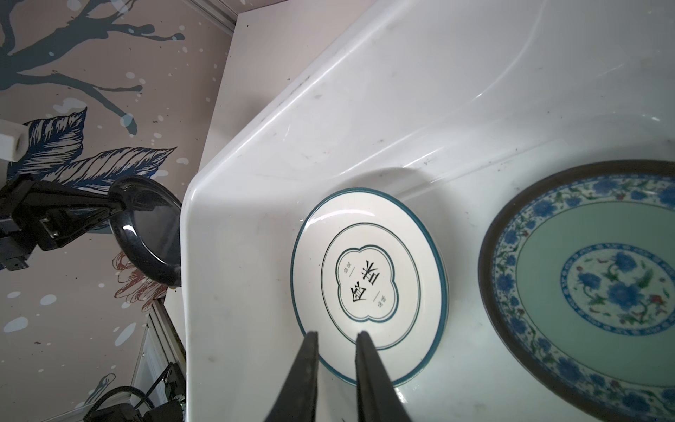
the teal plate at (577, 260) offset from the jaw tips along pointing direction ... 7.0 cm
lateral correction for the teal plate ... 17.3 cm to the right
